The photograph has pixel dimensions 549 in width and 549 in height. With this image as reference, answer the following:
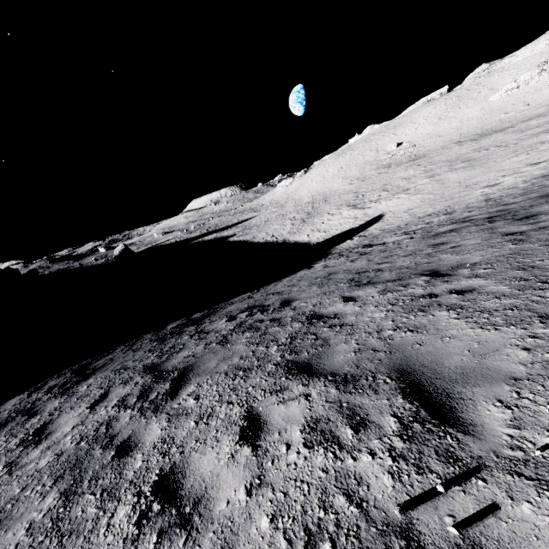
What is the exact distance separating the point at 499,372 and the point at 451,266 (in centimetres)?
427

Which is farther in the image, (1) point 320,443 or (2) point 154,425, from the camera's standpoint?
(2) point 154,425

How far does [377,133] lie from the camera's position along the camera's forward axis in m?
72.6

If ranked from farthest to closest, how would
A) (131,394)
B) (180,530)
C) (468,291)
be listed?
(131,394), (468,291), (180,530)

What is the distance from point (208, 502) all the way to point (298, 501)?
904 millimetres

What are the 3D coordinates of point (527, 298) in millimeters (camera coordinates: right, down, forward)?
(3517, 339, 3809)

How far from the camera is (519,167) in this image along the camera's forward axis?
21.2m

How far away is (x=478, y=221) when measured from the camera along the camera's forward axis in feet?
35.6

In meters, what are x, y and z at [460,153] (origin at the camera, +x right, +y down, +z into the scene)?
(25.43, -16.51, 37.59)

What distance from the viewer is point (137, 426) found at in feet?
13.8

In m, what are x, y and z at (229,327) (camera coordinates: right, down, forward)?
(-1.30, 1.52, 7.93)

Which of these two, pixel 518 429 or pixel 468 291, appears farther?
pixel 468 291

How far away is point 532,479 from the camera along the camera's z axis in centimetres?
181

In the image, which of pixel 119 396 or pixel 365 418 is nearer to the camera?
pixel 365 418

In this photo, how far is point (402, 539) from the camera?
5.82 feet

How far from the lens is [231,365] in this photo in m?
5.05

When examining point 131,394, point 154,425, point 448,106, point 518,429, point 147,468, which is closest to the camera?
point 518,429

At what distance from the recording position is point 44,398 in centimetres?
696

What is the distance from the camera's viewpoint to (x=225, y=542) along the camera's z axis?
2164 millimetres

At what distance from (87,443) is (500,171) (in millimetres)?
30884

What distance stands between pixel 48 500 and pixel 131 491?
1236mm

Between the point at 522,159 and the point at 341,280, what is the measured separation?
24.9 m

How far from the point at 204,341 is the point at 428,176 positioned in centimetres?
3864
